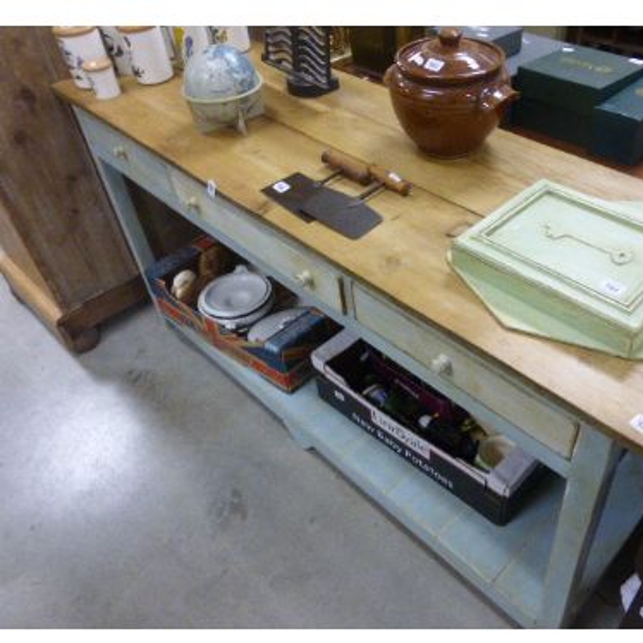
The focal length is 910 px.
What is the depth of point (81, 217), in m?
1.94
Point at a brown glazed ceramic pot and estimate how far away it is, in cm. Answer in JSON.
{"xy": [449, 91], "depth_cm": 134.3}
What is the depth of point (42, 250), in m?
1.91
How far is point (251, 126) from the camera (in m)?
1.57
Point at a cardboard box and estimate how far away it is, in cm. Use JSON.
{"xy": [418, 449], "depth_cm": 158.2}
